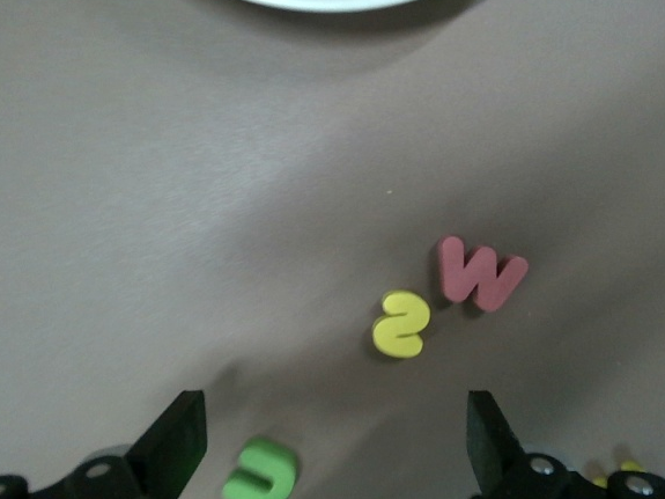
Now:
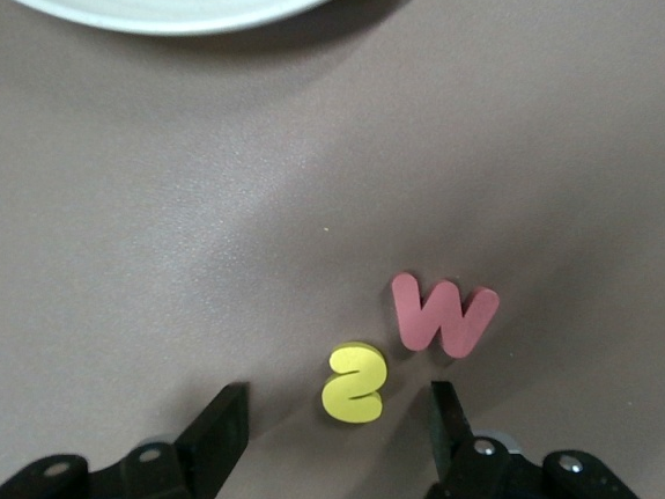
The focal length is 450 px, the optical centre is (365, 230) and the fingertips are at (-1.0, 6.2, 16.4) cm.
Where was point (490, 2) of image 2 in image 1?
[550, 12]
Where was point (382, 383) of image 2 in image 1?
[425, 326]
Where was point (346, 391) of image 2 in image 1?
[394, 329]
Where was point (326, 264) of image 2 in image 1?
[385, 222]
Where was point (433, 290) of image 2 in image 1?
[475, 253]
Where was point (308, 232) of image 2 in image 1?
[372, 193]
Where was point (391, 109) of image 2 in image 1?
[455, 94]
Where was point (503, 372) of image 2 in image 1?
[523, 327]
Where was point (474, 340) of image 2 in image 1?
[504, 298]
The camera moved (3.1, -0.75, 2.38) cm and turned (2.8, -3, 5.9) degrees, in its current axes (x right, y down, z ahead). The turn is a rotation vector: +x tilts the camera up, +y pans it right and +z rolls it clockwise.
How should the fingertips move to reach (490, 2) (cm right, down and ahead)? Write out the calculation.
Same point in image 1: (550, 12)
Lens distortion: small
With the camera's turn undone = (550, 12) rotated by (-2.8, 3, -5.9) degrees = (551, 15)
Parallax in x = 551 - 490 = 61 px
Pixels from centre = 551 - 365 = 186 px
Depth = (focal length × move right - pixels from centre × move ahead) / parallax = (450 × 3.1 - 186 × 2.38) / 61 = (1395 - 442.68) / 61 = 952.32 / 61 = 15.6 cm
Right of the camera = (x - centre x) × depth / focal length = (490 - 365) × 15.6 / 450 = 4.3 cm
Down from the camera = (y - centre y) × depth / focal length = (2 - 230) × 15.6 / 450 = -7.9 cm
From the fingertips = (right, down, depth) - fingertips = (4.3, -7.9, 15.6) - (-1.0, 6.2, 16.4) = (5.3, -14.1, -0.8) cm
Is that point where the fingertips would close? no
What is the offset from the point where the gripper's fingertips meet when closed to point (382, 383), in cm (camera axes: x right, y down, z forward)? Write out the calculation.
Same point in image 1: (425, 326)
Lens distortion: small
With the camera's turn undone = (425, 326) rotated by (-2.8, 3, -5.9) degrees = (461, 342)
Parallax in x = 461 - 382 = 79 px
Pixels from centre = 461 - 365 = 96 px
Depth = (focal length × move right - pixels from centre × move ahead) / parallax = (450 × 3.1 - 96 × 2.38) / 79 = (1395 - 228.48) / 79 = 1166.52 / 79 = 14.8 cm
Right of the camera = (x - centre x) × depth / focal length = (382 - 365) × 14.8 / 450 = 0.6 cm
Down from the camera = (y - centre y) × depth / focal length = (383 - 230) × 14.8 / 450 = 5.0 cm
From the fingertips = (right, down, depth) - fingertips = (0.6, 5.0, 14.8) - (-1.0, 6.2, 16.4) = (1.6, -1.2, -1.6) cm
Is that point where the fingertips would close? maybe
